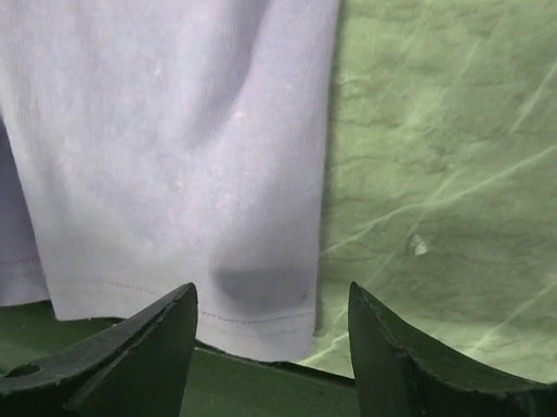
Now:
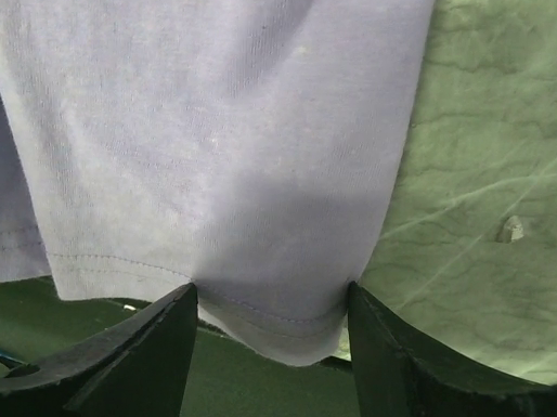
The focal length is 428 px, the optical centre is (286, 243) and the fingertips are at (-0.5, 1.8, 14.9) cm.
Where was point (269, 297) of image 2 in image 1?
[231, 306]
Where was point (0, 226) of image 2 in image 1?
[9, 258]
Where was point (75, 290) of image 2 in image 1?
[70, 311]
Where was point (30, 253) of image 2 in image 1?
[33, 280]
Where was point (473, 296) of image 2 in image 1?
[397, 303]
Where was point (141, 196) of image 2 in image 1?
[123, 230]
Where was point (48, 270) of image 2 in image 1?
[47, 294]
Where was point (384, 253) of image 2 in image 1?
[322, 269]
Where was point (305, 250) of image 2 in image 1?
[253, 267]
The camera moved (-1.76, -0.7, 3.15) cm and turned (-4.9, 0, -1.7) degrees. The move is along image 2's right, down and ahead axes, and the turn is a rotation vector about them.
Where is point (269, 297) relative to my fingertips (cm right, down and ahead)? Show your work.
Same point in image 1: (231, 306)
Lens distortion: small
Corrected for the turn = (231, 306) rotated by (4.9, 0, 1.7) degrees = (230, 267)
Parallax in x = 230 − 269 = -39 px
Pixels from centre = 230 − 286 = -56 px
Depth = (focal length × move right − pixels from centre × move ahead) / parallax = (428 × (-1.76) − (-56) × 3.15) / (-39) = (-753.28 − (-176.4)) / (-39) = -576.88 / (-39) = 14.8 cm
Right of the camera = (x − centre x) × depth / focal length = (269 − 286) × 14.8 / 428 = -0.6 cm
Down from the camera = (y − centre y) × depth / focal length = (297 − 243) × 14.8 / 428 = 1.9 cm
From the fingertips = (right, down, depth) − fingertips = (-0.6, 1.9, 14.8) − (-0.5, 1.8, 14.9) = (-0.1, 0.1, -0.1) cm
If I closed now, would that point be between the fingertips? yes
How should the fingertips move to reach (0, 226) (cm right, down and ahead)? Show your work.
Same point in image 1: (9, 258)
Lens distortion: small
Corrected for the turn = (9, 258) rotated by (4.9, 0, 1.7) degrees = (9, 213)
Parallax in y = 213 − 226 = -13 px
Pixels from centre = 213 − 243 = -30 px
Depth = (focal length × move down − pixels from centre × move ahead) / parallax = (428 × (-0.7) − (-30) × 3.15) / (-13) = (-299.6 − (-94.5)) / (-13) = -205.1 / (-13) = 15.8 cm
Right of the camera = (x − centre x) × depth / focal length = (0 − 286) × 15.8 / 428 = -10.6 cm
Down from the camera = (y − centre y) × depth / focal length = (226 − 243) × 15.8 / 428 = -0.6 cm
From the fingertips = (right, down, depth) − fingertips = (-10.6, -0.6, 15.8) − (-0.5, 1.8, 14.9) = (-10.1, -2.4, 0.9) cm
If I closed now, would that point be between the fingertips? no
